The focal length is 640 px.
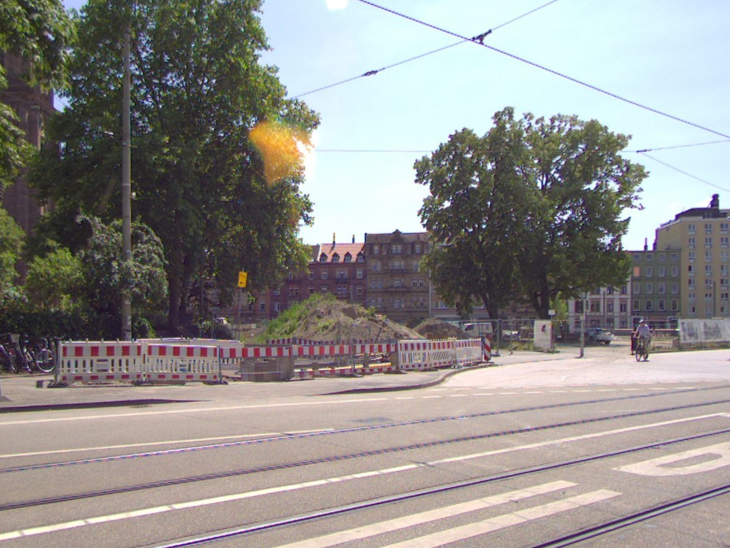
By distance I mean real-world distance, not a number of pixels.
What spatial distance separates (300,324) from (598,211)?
2904cm

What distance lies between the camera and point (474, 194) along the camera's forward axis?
209ft

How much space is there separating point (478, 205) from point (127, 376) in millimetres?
54537

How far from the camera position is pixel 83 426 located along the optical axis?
884 centimetres

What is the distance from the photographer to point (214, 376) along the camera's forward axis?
1752 cm

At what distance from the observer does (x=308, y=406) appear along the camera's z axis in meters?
11.6

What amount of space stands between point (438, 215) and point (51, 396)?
53.7 m

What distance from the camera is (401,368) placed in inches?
874

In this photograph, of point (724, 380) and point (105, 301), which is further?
point (105, 301)

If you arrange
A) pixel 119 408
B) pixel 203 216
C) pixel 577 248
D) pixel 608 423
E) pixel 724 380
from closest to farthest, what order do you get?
pixel 608 423 < pixel 119 408 < pixel 724 380 < pixel 203 216 < pixel 577 248

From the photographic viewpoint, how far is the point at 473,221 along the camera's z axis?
2380 inches

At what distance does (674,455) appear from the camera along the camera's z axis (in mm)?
7679

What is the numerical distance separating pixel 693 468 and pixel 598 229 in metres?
57.3

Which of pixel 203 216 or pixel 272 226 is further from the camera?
pixel 272 226

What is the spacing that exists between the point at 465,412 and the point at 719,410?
14.5 feet

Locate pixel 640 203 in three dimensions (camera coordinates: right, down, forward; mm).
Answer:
(25381, -6203, 65645)

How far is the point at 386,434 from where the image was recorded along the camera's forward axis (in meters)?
8.42

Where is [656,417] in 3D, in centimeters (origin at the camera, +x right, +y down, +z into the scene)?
(446, 216, 1069)

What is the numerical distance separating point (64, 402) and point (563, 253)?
176ft

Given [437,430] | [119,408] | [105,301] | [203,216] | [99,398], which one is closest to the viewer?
[437,430]

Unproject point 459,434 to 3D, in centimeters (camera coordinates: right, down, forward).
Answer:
(125, 208, 876)

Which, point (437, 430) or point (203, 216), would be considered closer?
point (437, 430)

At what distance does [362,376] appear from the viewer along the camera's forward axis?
18805 millimetres
